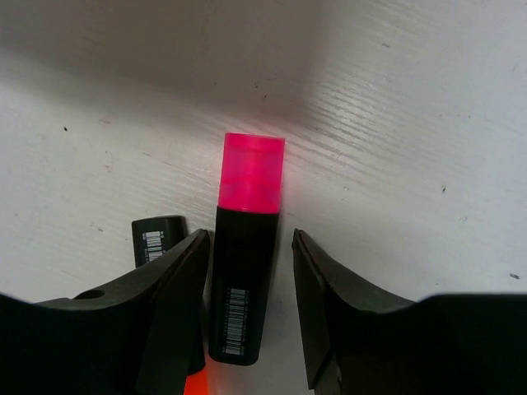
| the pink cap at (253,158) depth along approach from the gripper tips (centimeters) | 1.7 |
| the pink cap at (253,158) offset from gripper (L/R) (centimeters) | 0.2 right |
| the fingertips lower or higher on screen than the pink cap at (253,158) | lower |
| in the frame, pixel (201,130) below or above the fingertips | above |
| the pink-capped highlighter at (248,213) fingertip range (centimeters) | 1.8 |
